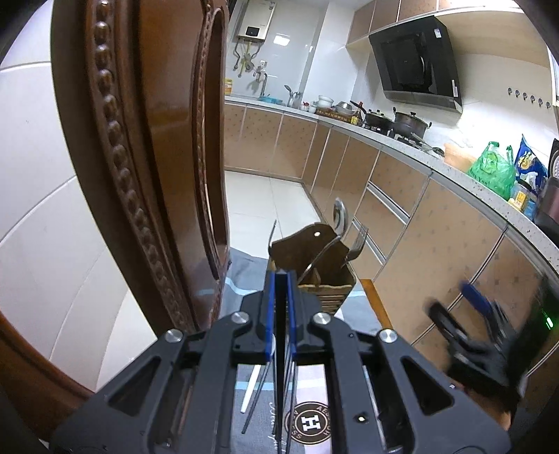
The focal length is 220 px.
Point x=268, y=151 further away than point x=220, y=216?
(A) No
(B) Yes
(B) Yes
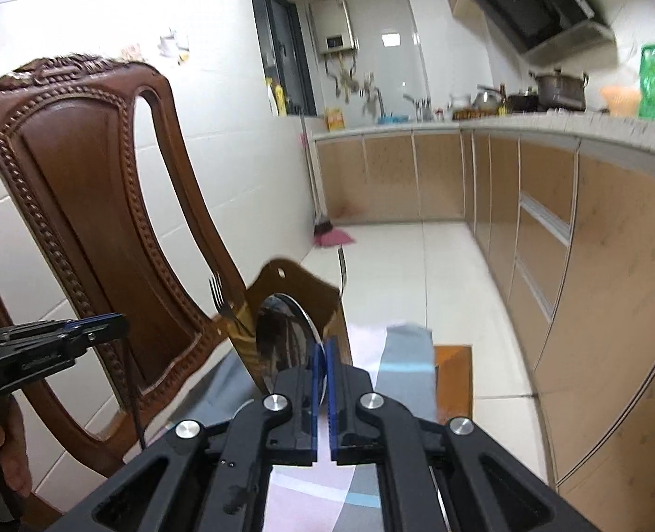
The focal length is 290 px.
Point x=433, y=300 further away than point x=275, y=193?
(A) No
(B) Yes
(A) No
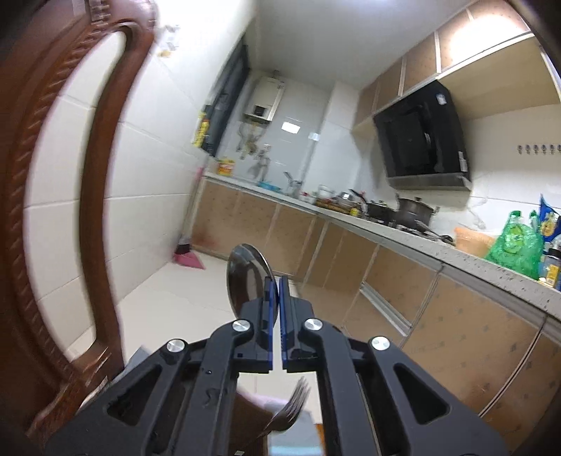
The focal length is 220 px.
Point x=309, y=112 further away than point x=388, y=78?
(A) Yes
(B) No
(A) Yes
